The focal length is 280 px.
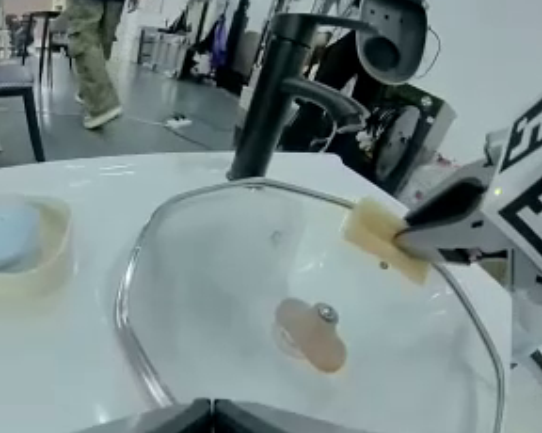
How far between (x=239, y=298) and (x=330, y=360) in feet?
0.29

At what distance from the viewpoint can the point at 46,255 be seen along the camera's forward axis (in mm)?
117

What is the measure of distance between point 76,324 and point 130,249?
2.64 inches

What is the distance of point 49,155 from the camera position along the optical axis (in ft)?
3.68

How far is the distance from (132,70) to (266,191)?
404.3cm

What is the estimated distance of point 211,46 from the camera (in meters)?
3.77

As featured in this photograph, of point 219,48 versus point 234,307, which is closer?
point 234,307

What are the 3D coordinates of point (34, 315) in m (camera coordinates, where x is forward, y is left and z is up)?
(0.103, 0.115, -0.046)

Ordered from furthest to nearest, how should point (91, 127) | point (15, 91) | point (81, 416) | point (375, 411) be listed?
point (91, 127), point (15, 91), point (375, 411), point (81, 416)

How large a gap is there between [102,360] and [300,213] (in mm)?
275

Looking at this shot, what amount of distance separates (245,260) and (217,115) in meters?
2.61

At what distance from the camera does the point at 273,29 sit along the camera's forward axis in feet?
0.84

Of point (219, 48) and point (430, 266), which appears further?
point (219, 48)

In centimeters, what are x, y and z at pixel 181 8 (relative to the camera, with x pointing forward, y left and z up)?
(385.6, 119.7, 326.2)

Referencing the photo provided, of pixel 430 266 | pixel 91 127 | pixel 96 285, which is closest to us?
pixel 96 285

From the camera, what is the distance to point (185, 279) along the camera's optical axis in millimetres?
195

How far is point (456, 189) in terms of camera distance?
0.25 m

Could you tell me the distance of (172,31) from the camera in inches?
155.79

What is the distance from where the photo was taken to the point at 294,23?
0.810 ft

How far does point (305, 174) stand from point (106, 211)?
1.000ft

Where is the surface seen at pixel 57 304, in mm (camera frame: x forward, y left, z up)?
(114, 109, -43)

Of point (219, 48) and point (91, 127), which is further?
point (219, 48)

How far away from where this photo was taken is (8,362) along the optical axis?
79 millimetres
